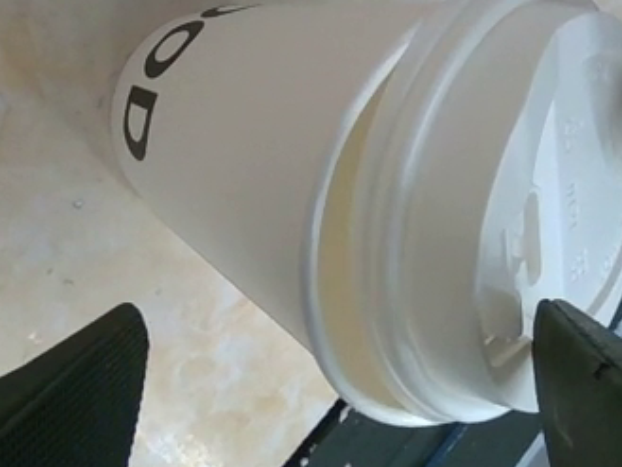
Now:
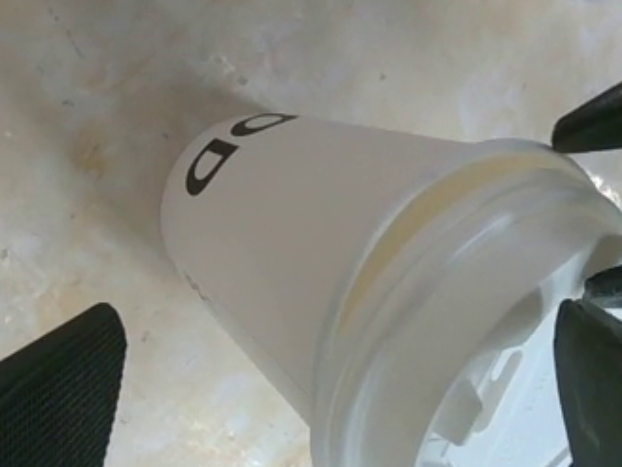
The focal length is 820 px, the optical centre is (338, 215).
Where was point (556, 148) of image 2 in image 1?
moved
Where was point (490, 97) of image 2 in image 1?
out of view
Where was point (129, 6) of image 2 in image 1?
out of view
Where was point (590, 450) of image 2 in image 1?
on the gripper
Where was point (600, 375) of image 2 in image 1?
on the gripper
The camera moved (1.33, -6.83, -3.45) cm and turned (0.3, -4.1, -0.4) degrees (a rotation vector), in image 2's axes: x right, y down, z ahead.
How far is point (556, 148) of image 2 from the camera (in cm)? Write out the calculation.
Same point in image 1: it moved, so can't triangulate
Estimated depth: about 17.3 cm
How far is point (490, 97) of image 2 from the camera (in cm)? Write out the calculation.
Same point in image 1: out of view, so can't triangulate
Estimated depth: about 31.7 cm
